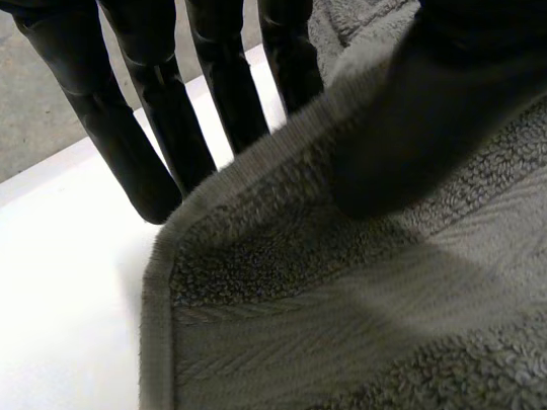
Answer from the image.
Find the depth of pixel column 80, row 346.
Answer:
That's 255mm.
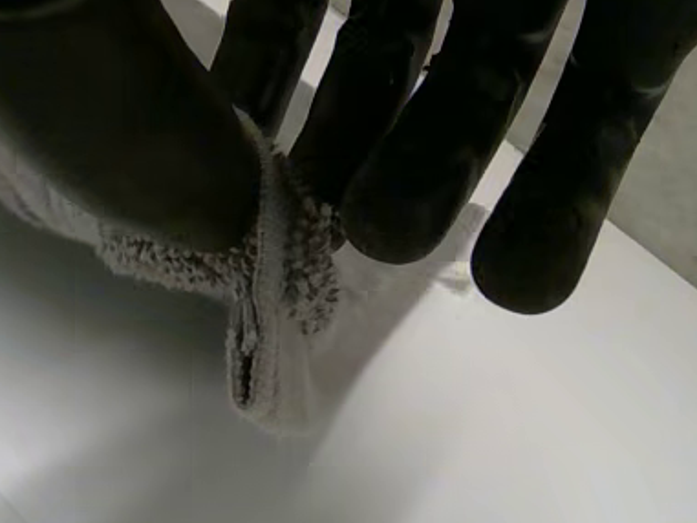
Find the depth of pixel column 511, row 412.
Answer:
That's 315mm.
